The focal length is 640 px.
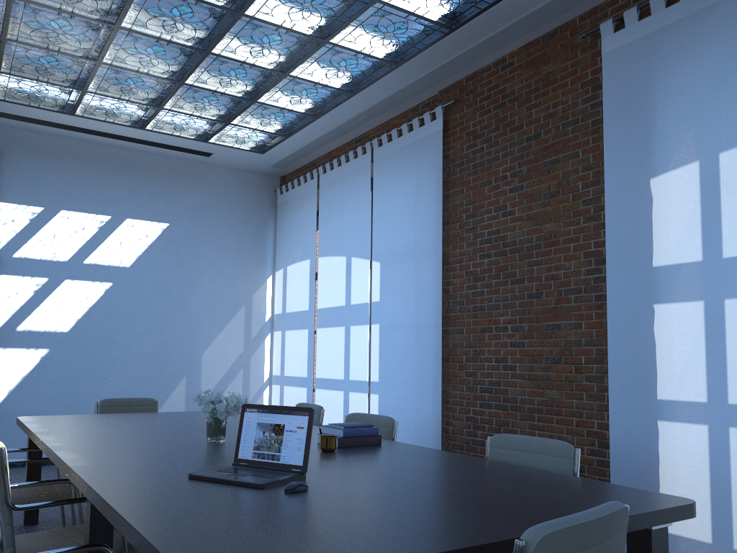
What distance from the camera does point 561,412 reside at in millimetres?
4883

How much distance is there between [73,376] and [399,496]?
6.64 metres

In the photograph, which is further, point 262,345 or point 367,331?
point 262,345

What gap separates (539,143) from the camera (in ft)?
17.2

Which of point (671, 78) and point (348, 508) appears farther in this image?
point (671, 78)

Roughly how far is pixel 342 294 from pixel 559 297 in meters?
3.20

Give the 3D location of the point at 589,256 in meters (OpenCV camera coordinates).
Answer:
(1.65, -0.34, 4.75)

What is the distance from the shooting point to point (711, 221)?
12.9 feet

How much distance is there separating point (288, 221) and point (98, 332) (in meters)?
2.90

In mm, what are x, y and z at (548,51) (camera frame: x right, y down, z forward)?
(1472, -2052, 5227)

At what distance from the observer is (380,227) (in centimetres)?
701

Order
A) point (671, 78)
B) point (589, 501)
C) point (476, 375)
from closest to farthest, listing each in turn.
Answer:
point (589, 501) → point (671, 78) → point (476, 375)

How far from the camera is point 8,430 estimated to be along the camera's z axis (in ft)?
24.2

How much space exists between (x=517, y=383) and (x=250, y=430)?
3049mm

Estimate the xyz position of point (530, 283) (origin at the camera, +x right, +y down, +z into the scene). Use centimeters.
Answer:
(133, -15, 523)

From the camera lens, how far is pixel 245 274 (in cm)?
909

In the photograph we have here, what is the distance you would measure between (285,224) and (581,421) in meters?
5.51

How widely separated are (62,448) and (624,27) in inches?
181

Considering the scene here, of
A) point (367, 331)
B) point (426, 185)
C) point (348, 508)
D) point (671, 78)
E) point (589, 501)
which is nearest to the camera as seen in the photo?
point (348, 508)

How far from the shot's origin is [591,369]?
4676mm

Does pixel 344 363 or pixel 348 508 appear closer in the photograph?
pixel 348 508

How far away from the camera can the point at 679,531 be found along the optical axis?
3974 millimetres

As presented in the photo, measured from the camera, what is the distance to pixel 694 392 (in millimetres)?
3948
